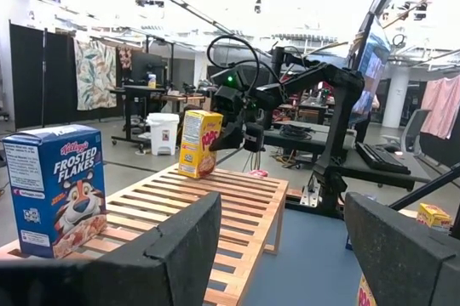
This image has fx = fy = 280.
Prompt: To centre the small blue cardboard cereal box @ (x=54, y=160), which direction would be productive to pan, right or left? Answer in JSON.
Response: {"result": "left"}

Prompt: Is there more horizontal room between the small blue cardboard cereal box @ (x=54, y=160) and the right edge of the photo than between it and the left edge? Answer in JSON.
Response: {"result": "yes"}

